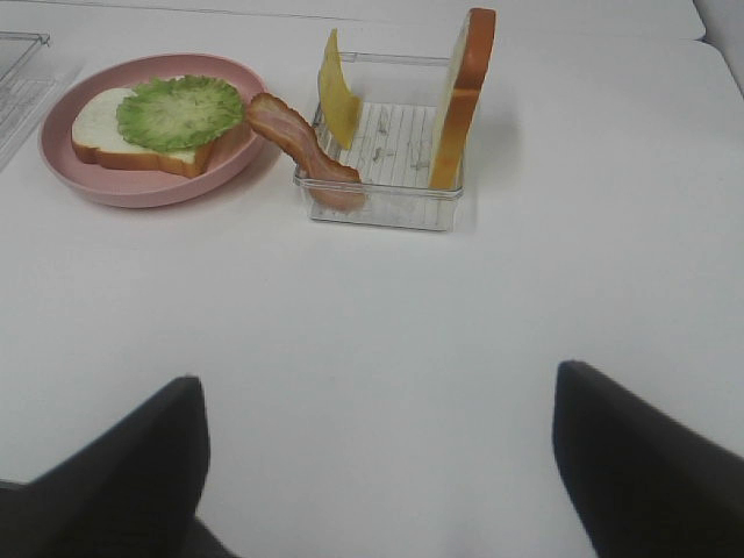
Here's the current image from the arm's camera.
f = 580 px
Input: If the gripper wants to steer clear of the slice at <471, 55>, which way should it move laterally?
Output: Left
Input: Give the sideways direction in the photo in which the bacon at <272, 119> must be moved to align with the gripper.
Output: Right
